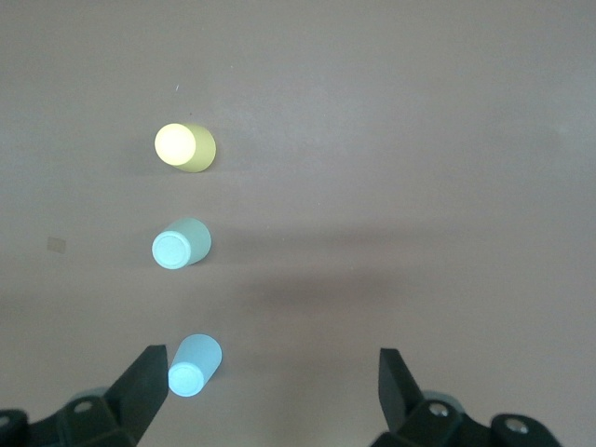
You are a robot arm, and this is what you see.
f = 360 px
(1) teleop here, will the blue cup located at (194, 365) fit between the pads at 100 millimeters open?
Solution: yes
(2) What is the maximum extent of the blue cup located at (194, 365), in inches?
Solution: 4.3 inches
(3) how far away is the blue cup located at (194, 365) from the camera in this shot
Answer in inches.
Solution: 20.7 inches
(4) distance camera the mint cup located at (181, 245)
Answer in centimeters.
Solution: 51.0 centimeters
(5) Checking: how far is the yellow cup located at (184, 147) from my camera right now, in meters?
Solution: 0.492 meters
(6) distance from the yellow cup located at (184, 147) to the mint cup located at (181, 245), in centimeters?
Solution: 13.7 centimeters
